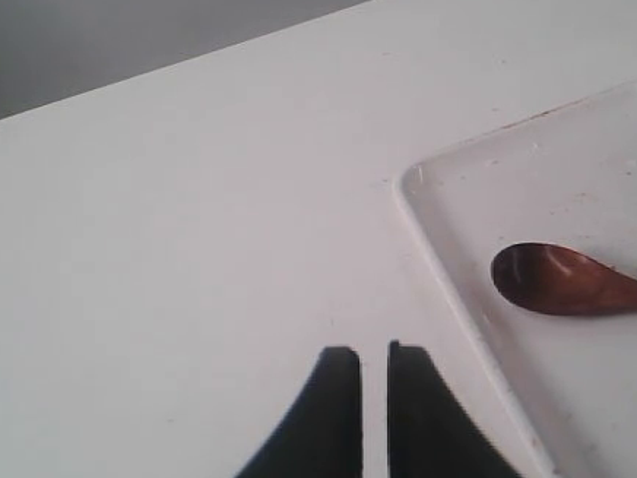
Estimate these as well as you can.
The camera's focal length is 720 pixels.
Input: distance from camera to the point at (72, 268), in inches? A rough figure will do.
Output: 21 inches
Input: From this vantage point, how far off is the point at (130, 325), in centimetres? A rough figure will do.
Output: 47 centimetres
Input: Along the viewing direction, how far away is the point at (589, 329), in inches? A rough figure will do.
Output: 15 inches
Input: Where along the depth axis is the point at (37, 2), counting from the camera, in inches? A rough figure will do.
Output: 34 inches
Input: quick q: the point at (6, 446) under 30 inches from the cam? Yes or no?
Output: Yes
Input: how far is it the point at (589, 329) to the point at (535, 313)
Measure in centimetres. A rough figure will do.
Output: 3 centimetres
